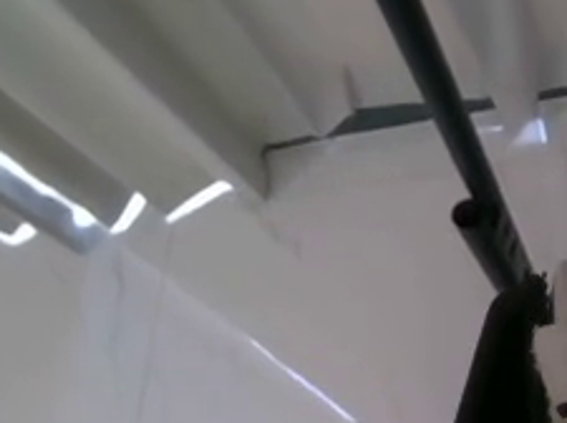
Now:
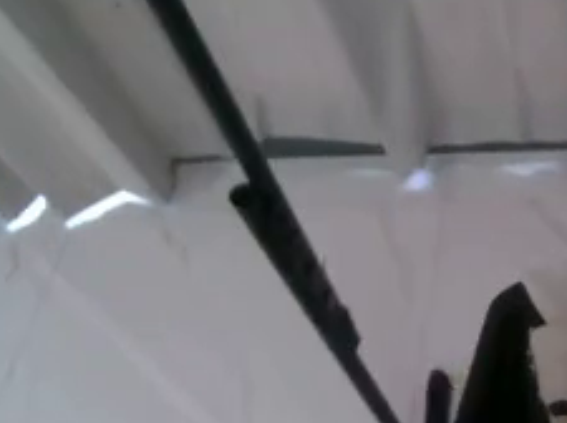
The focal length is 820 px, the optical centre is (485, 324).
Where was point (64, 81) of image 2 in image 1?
[148, 84]
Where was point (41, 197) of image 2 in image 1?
[138, 195]
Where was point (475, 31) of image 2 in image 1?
out of view
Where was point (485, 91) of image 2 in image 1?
out of view
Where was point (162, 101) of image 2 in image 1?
[246, 87]
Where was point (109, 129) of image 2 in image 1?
[199, 126]
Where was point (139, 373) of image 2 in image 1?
[274, 381]
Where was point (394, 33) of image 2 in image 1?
out of view
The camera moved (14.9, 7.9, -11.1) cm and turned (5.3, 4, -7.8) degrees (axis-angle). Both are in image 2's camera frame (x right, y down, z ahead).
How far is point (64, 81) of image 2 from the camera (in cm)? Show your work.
Same point in image 1: (148, 84)
Lens distortion: too large to triangulate
Depth ≈ 139.5 cm
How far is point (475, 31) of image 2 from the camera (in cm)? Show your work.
Same point in image 1: out of view, so can't triangulate
Depth ≈ 142.6 cm
